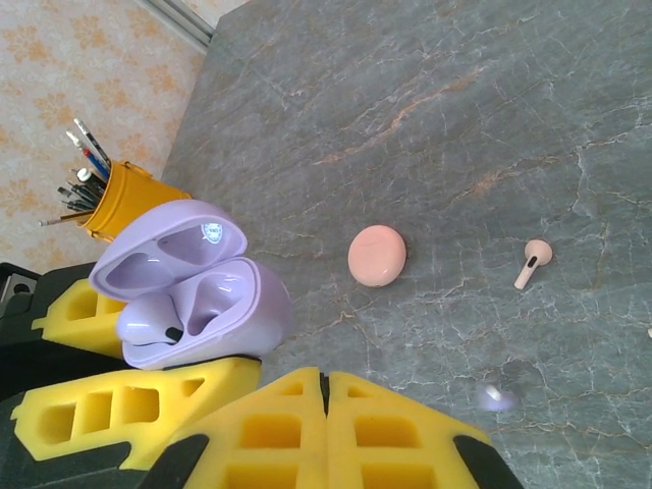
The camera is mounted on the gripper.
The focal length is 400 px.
Query: With a gradient filter shading the lower part of the frame, which of the case lid or the earbud seen at (x=148, y=320) receives heavier shading?
A: the case lid
B: the earbud
Result: B: the earbud
Query: Suppose the wrist-camera picture is spun 180 degrees. Of the case lid or the earbud seen at (x=148, y=320), which ends up closer to the image's top?
A: the earbud
B: the case lid
Result: A: the earbud
